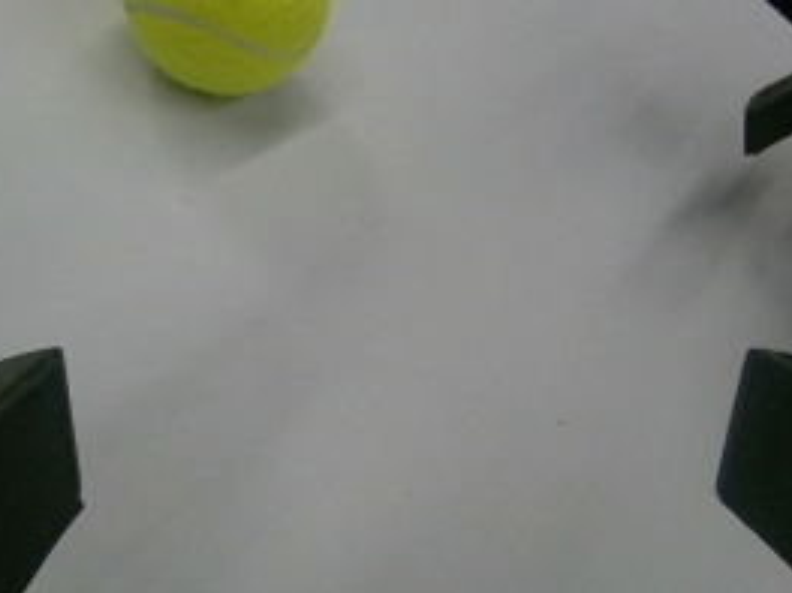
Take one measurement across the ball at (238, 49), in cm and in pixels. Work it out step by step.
Real size: about 5.1 cm
Opposite edges: (143, 49), (311, 49)
Size in pixels = 311 - 143 = 168 px
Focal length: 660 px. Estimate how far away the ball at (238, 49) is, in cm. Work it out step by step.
Distance from the camera = focal length * real size / size in pixels = 660 * 5.1 / 168 = 20.0 cm
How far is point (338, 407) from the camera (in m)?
0.190
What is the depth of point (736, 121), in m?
0.328
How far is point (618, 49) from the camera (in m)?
0.322
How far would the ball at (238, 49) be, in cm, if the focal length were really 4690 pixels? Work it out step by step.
Distance from the camera = focal length * real size / size in pixels = 4690 * 5.1 / 168 = 142.4 cm
